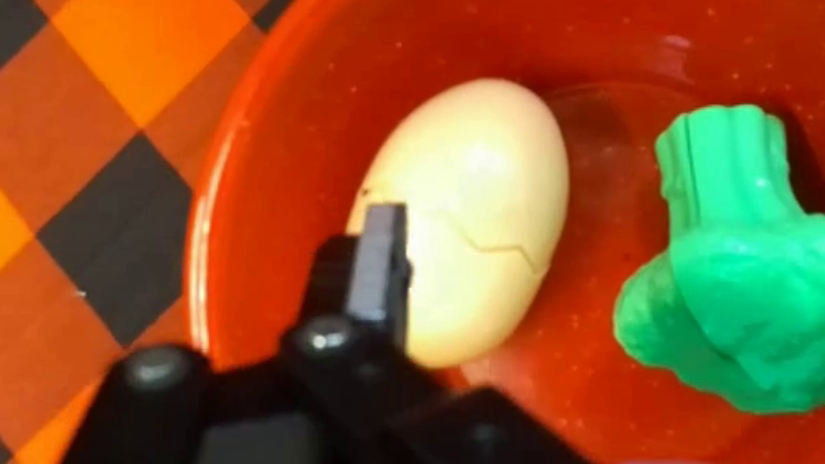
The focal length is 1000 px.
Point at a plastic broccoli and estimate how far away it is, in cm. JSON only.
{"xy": [751, 307], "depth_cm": 17.4}
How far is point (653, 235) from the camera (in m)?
0.228
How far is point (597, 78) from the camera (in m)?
0.230
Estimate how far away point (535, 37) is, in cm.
21.9
